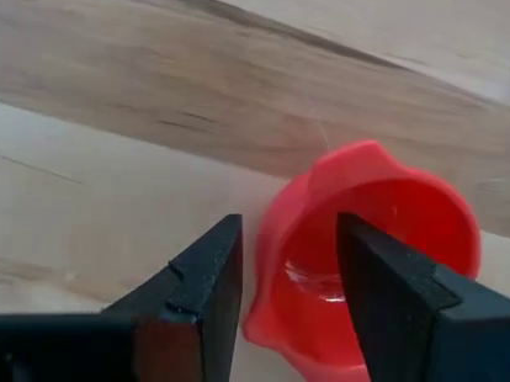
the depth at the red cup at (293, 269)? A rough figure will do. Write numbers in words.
thirteen centimetres
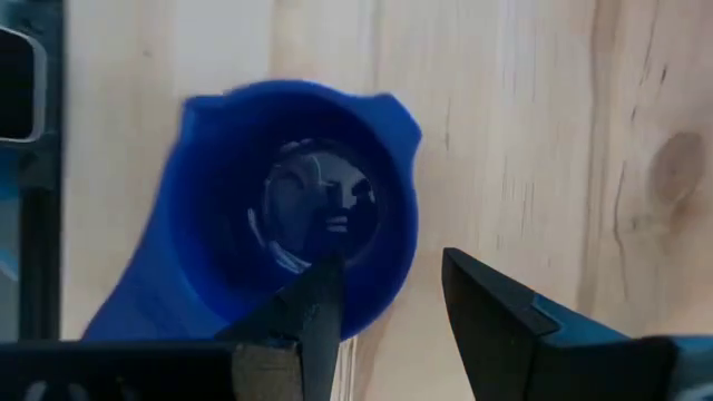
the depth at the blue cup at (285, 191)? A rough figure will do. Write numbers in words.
fourteen centimetres
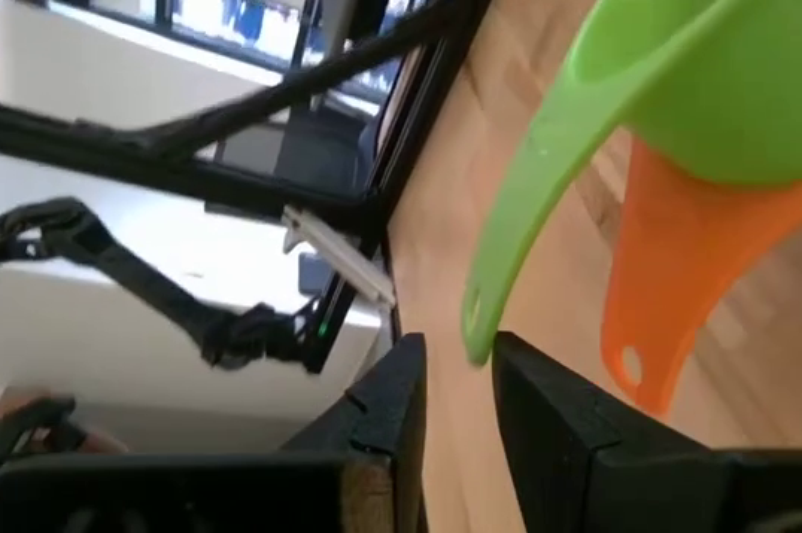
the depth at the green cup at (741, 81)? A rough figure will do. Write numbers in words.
eight centimetres
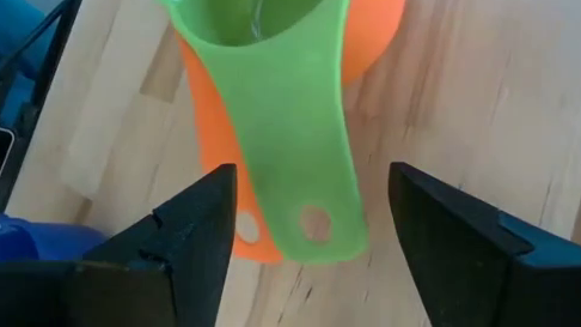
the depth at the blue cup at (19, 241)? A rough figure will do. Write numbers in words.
twenty centimetres
